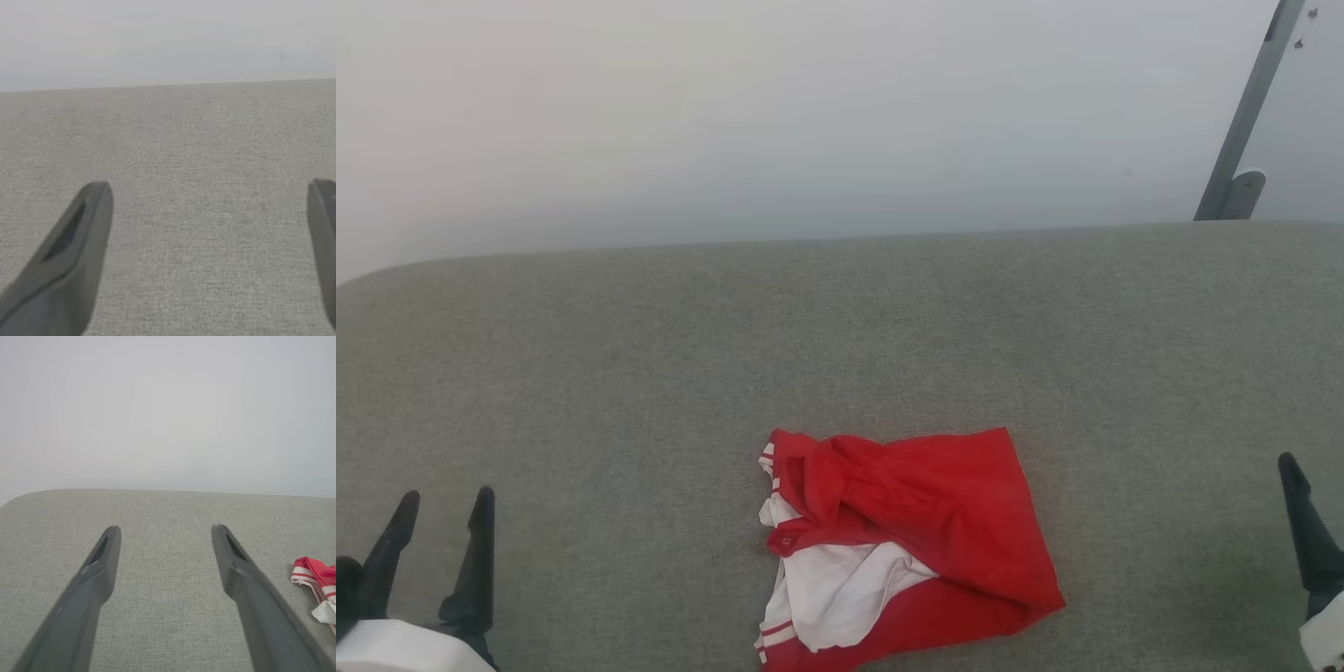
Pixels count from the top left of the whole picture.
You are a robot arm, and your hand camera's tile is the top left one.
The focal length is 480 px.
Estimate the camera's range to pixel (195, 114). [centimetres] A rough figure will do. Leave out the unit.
41
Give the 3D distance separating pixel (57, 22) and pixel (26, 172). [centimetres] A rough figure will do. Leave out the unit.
34
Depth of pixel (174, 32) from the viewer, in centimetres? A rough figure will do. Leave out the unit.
64
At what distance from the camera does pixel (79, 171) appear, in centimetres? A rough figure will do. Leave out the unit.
36
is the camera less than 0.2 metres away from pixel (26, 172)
no
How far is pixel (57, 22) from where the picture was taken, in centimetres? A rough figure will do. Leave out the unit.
64
